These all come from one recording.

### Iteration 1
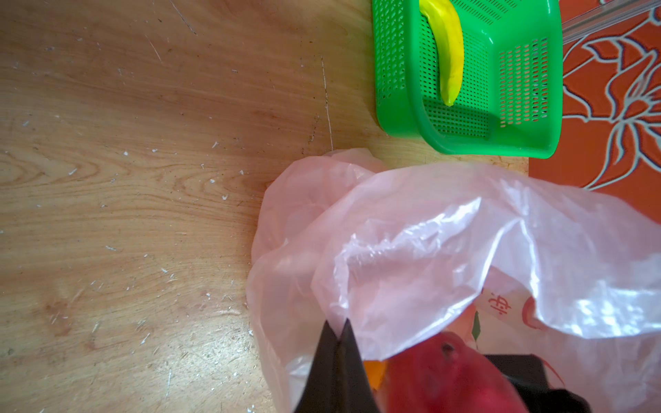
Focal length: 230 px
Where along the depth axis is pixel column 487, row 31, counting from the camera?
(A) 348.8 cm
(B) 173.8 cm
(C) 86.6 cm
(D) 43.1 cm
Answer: (D)

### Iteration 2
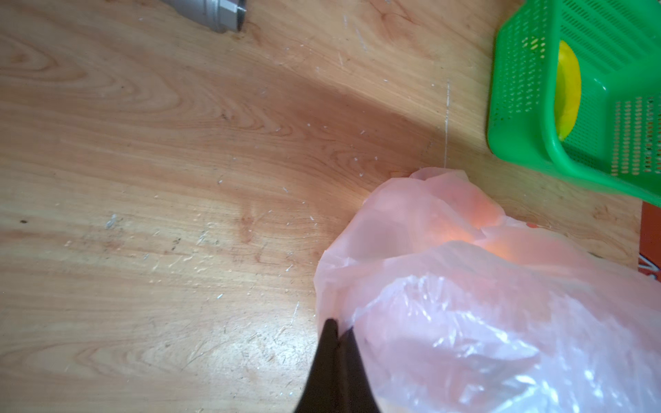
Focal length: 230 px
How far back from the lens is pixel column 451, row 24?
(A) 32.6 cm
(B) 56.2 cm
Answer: (A)
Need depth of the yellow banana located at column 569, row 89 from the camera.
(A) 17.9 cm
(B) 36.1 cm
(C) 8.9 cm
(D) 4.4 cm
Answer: (B)
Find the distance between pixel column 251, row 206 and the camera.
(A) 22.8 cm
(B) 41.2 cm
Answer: (A)

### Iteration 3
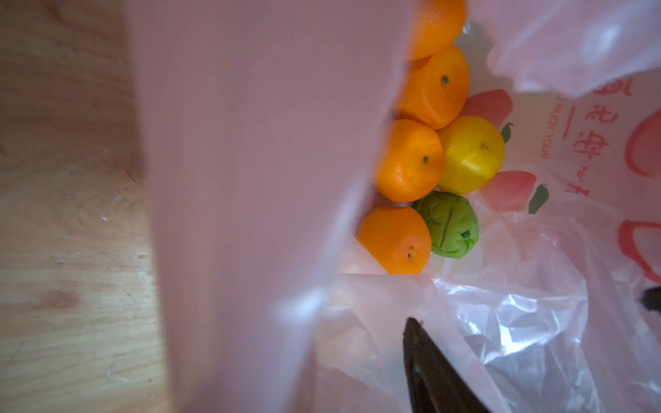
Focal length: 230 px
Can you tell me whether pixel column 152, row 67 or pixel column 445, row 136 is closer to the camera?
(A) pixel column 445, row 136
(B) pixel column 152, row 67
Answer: (B)
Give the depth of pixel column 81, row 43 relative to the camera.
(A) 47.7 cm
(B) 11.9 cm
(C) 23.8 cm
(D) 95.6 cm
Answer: (B)
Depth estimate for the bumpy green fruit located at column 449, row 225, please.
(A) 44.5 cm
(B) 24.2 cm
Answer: (B)
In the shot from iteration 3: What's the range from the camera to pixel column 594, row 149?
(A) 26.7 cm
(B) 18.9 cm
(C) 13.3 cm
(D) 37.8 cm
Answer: (B)
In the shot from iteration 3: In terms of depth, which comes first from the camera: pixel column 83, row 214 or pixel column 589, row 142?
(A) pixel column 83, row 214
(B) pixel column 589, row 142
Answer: (A)

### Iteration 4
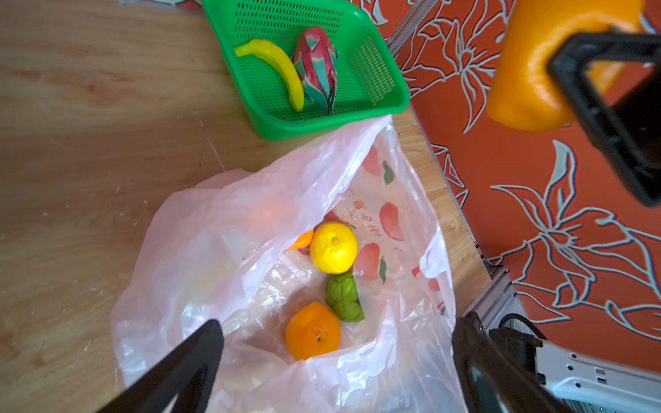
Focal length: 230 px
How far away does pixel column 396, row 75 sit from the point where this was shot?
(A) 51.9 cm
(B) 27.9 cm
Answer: (A)
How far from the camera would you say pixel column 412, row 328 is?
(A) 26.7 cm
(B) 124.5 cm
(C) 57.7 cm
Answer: (A)
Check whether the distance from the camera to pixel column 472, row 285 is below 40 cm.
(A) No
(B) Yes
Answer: (A)
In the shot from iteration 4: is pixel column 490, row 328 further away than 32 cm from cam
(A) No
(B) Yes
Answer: (B)
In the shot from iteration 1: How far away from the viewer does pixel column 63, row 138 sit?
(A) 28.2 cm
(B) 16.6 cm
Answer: (B)
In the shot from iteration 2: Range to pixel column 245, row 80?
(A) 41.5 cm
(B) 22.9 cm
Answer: (B)
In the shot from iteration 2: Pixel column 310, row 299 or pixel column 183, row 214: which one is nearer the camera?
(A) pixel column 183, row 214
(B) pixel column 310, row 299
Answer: (A)
